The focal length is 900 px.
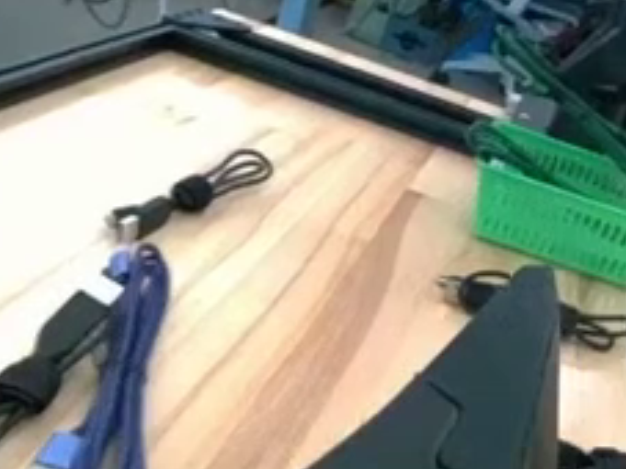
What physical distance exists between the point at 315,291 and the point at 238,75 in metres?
0.341

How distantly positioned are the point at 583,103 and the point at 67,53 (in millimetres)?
374

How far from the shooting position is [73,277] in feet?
1.516

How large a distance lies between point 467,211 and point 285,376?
26.8 centimetres

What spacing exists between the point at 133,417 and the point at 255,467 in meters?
0.050

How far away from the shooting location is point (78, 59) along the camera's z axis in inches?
27.12

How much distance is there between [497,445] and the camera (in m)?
0.064

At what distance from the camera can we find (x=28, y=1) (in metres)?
3.531

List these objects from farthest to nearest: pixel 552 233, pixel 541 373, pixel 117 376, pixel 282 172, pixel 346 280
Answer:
1. pixel 282 172
2. pixel 552 233
3. pixel 346 280
4. pixel 117 376
5. pixel 541 373

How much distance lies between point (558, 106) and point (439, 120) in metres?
0.153

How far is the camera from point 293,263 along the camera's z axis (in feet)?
1.707

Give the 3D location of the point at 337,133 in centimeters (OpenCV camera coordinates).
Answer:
(2.2, -8.1, 72.5)

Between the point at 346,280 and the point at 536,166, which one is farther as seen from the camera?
the point at 536,166

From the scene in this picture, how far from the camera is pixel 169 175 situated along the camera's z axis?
58.7 cm

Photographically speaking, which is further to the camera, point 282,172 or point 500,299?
point 282,172

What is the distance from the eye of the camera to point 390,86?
0.821m

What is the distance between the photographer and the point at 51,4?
359.8 centimetres

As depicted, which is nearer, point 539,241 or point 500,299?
point 500,299

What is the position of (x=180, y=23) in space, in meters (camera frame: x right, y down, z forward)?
(-0.113, -0.187, 0.819)

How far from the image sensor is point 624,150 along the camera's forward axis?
2.004 ft

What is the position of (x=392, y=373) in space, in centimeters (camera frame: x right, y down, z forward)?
(4.0, 6.8, 44.5)

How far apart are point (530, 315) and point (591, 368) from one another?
1.404ft

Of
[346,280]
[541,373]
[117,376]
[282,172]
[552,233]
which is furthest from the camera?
[282,172]
